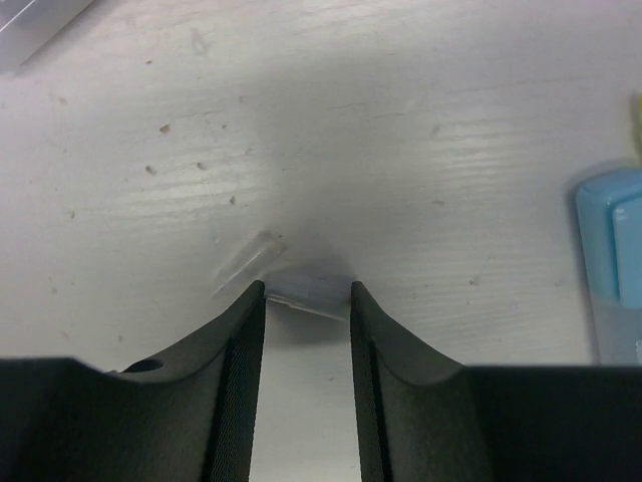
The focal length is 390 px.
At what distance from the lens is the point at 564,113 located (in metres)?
0.122

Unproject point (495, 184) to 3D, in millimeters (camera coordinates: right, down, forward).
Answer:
(57, -20, 132)

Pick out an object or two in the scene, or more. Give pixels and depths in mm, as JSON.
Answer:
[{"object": "white table", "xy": [400, 122], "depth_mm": 124}, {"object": "light blue marker", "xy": [615, 250], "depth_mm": 125}]

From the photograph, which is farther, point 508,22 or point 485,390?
point 508,22

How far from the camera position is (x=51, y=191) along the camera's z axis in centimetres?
13.7

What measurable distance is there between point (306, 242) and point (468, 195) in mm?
59

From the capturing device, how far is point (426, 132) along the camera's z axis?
4.94 inches

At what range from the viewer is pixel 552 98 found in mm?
120

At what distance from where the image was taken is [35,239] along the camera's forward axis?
0.478ft

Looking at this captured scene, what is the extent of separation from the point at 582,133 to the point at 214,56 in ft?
0.388

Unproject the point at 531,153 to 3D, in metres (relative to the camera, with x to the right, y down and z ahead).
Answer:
(0.067, -0.030, 0.127)

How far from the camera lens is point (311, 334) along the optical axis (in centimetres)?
16.0

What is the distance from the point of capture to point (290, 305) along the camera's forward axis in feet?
0.508

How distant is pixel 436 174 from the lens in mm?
131

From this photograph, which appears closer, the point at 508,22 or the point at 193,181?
the point at 508,22

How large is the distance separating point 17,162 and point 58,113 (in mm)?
25

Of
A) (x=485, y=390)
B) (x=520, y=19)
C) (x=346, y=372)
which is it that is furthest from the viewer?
(x=346, y=372)

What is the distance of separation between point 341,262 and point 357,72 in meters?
0.065
